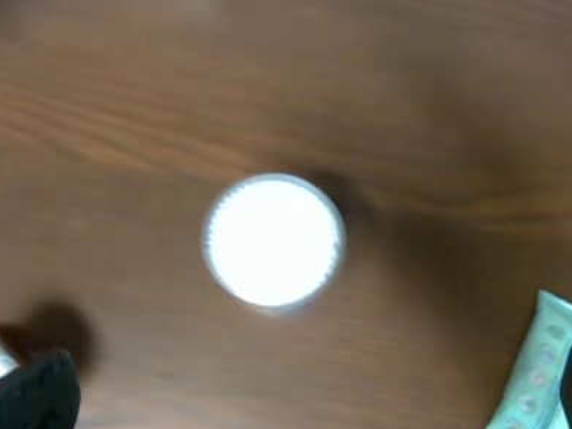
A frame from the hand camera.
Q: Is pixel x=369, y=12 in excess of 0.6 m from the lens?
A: No.
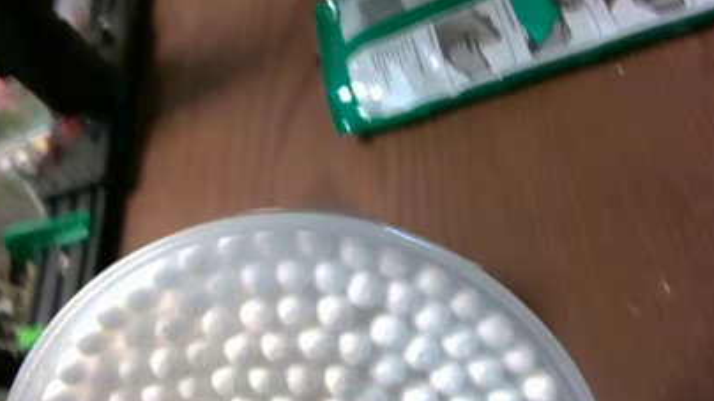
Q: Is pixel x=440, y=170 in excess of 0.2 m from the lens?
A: Yes.
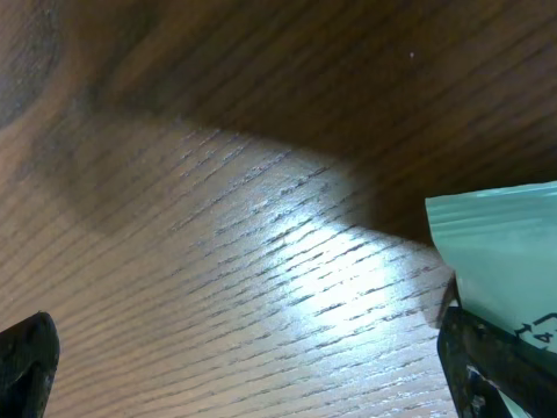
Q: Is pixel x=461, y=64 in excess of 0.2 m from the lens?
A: No.
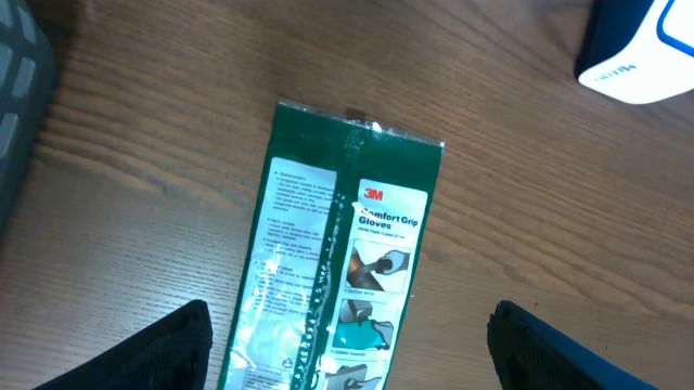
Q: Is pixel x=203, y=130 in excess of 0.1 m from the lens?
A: Yes.
